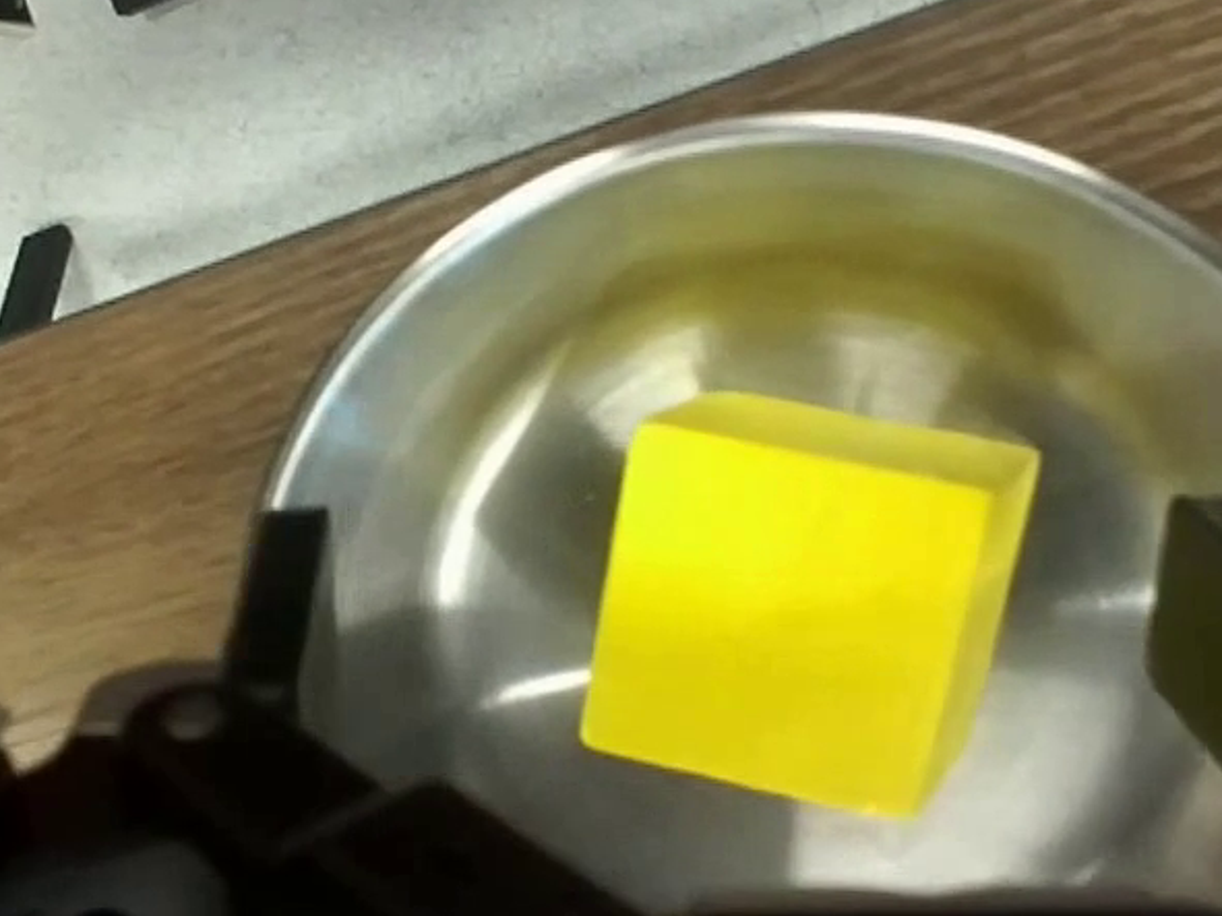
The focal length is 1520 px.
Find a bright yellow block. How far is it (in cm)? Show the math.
Location: (815, 546)
Endpoints: (771, 790), (841, 414)
Apparent size = √((841 − 771)² + (790 − 414)²) = 382 px
True size ≈ 4.4 cm
Depth = focal length × true size / apparent size = 1520 × 4.4 / 382 = 17.5 cm
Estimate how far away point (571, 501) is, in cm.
20.0
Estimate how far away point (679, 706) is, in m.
0.176
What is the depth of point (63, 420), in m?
0.217
